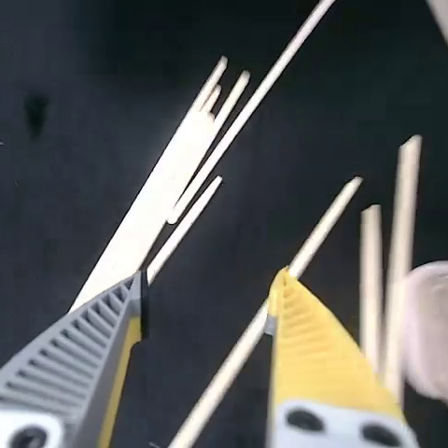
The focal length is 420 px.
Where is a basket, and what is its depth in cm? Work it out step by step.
Position in the image: (445, 327)
Edges: (440, 261), (440, 399)
Apparent size = 399 - 261 = 138 px
Actual size: about 7.5 cm
Depth = focal length * actual size / apparent size = 420 * 7.5 / 138 = 22.8 cm
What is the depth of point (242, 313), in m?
0.248
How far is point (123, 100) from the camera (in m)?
0.270
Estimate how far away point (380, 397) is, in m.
0.082
